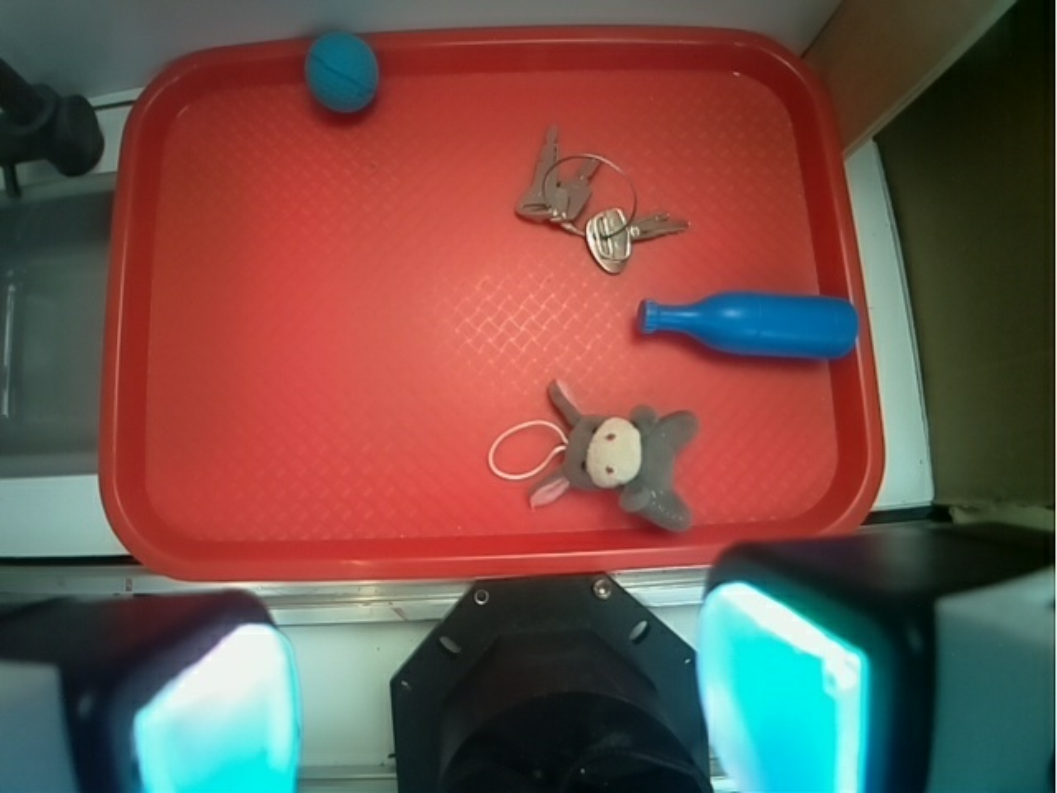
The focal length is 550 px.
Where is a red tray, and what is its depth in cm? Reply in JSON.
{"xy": [496, 546], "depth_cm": 28.2}
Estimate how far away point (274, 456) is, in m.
0.296
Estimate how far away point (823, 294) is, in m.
0.308
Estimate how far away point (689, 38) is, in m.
0.310
